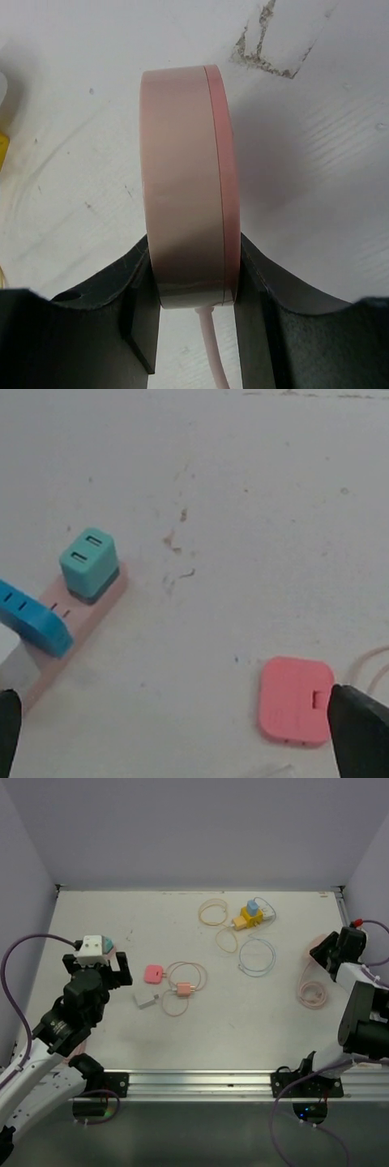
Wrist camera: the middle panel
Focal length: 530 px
[request] Length of the straight line joining the loose pink plug located at (295,701) and the pink power strip located at (78,619)? (Unit: cm)
[reply] ~17.7 cm
[request] Give the depth of the blue plug located at (24,614) relative to the camera. (Unit: cm)
[reply] ~34.5 cm
[request] How far back from the lens is the pink power strip located at (78,619)? (Unit: cm)
[reply] ~40.8 cm
[request] Need to know the nearer one: the point at (135,747) or the point at (182,407).
[reply] the point at (135,747)
[request] What's the distance from my viewpoint to the loose pink plug located at (295,701)? (Unit: cm)
[reply] ~38.4 cm
[request] Tell me the distance from the camera to the teal plug located at (89,560). (Unit: cm)
[reply] ~38.3 cm
[request] Does the point at (321,606) lie farther from the camera than the point at (109,393)?
[reply] no
[request] I want the one farther from the camera, the point at (55,513) or the point at (100,757).
[reply] the point at (55,513)
